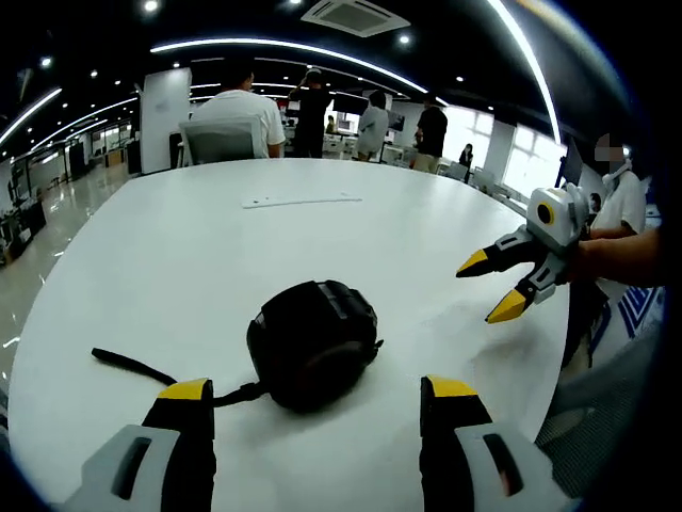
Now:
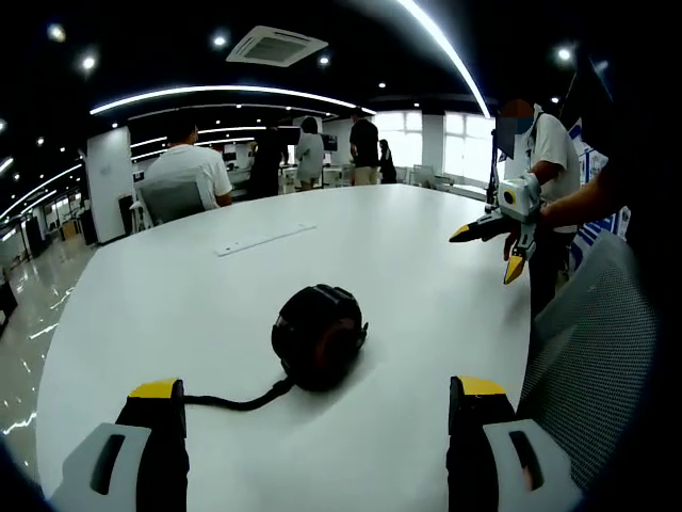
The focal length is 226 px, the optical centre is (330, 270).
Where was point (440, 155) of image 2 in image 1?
[503, 165]
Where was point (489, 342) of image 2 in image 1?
[510, 403]
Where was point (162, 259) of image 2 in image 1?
[186, 199]
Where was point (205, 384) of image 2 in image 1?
[172, 355]
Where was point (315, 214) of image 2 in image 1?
[363, 188]
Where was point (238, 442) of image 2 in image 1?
hidden
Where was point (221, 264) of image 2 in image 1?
[242, 216]
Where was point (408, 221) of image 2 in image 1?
[460, 222]
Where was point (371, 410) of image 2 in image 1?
[346, 452]
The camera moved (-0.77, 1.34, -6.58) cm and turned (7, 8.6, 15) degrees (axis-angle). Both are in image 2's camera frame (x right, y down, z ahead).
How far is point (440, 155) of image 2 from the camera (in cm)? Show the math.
In image 1: (503, 165)
Lens distortion: too large to triangulate
Depth ≈ 448.5 cm
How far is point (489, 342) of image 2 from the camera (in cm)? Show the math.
In image 1: (510, 403)
Lens distortion: too large to triangulate
Depth ≈ 22.7 cm
